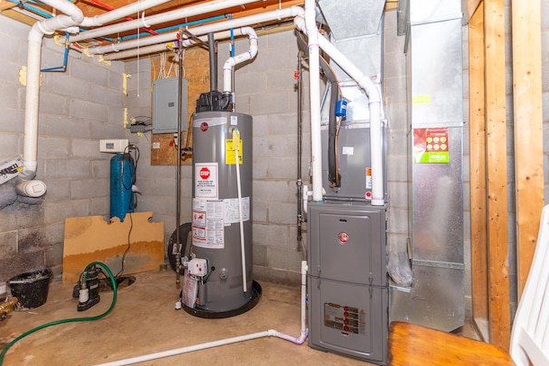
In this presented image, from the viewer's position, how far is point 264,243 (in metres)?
2.71

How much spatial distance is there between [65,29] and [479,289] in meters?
3.94

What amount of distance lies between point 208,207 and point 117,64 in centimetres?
235

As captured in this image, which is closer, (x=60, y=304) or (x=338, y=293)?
(x=338, y=293)

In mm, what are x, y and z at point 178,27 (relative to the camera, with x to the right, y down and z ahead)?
(-919, -1487, 2692)

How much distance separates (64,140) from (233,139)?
1.89 metres

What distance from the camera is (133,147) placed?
3251 mm

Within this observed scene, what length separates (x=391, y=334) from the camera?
0.98m

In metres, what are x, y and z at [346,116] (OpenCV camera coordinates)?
(0.48, -0.45, 1.88)

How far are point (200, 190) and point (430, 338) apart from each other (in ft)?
5.50

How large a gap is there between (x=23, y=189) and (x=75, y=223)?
50 centimetres

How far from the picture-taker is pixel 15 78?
2427mm

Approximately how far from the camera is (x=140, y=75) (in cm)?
327

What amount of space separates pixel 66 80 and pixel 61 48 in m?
0.31

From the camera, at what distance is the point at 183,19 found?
2645mm

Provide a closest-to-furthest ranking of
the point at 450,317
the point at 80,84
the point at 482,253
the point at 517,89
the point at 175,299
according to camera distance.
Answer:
1. the point at 517,89
2. the point at 450,317
3. the point at 482,253
4. the point at 175,299
5. the point at 80,84

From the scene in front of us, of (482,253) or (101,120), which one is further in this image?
(101,120)

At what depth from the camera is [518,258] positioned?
4.52 feet

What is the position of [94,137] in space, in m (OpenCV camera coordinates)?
(-1.94, -0.49, 3.03)

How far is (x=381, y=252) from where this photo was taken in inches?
60.0

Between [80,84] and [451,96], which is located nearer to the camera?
[451,96]

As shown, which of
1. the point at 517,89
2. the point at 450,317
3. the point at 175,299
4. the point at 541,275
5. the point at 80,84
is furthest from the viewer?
the point at 80,84

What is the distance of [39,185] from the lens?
7.81 ft
